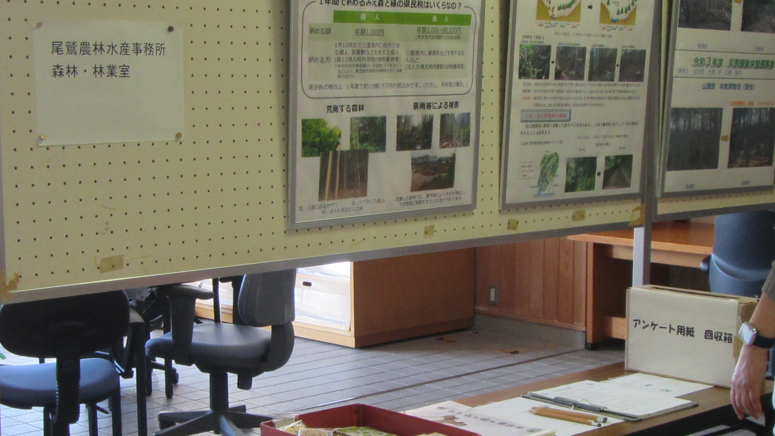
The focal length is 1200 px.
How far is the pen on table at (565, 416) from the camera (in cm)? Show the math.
Edge pixels: (532, 407), (607, 422)
Physical size ≈ 16.2 cm
Size in pixels = √((607 - 532)² + (422 - 407)²) = 76 px
Depth = focal length · physical size / size in pixels = 1200 · 16.2 / 76 = 255.8 cm
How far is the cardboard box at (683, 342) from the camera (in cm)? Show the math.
Edge pixels: (626, 291), (754, 308)
Physical size ≈ 31.6 cm
Size in pixels = √((754 - 626)² + (308 - 291)²) = 129 px
Depth = focal length · physical size / size in pixels = 1200 · 31.6 / 129 = 294.0 cm
